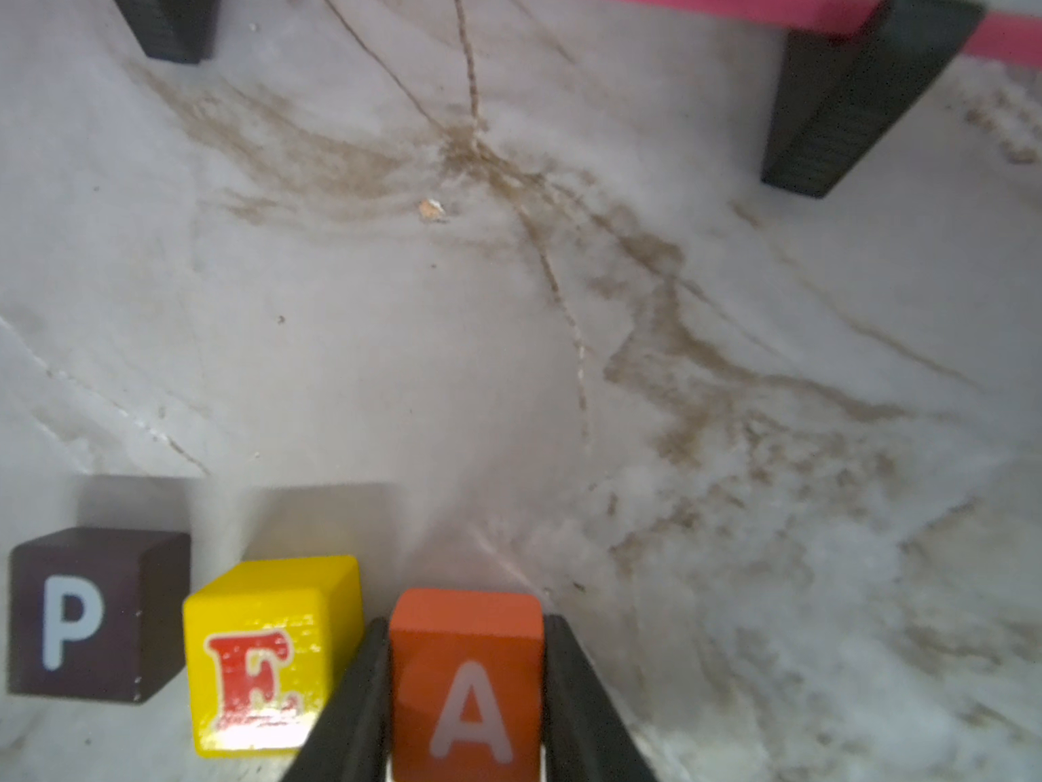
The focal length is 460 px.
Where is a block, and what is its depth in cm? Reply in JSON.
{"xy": [466, 636], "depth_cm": 7.9}
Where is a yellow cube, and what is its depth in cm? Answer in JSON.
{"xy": [275, 619], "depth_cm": 8.5}
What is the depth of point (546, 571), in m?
0.100
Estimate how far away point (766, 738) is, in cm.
9.6
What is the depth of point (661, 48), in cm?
9.9
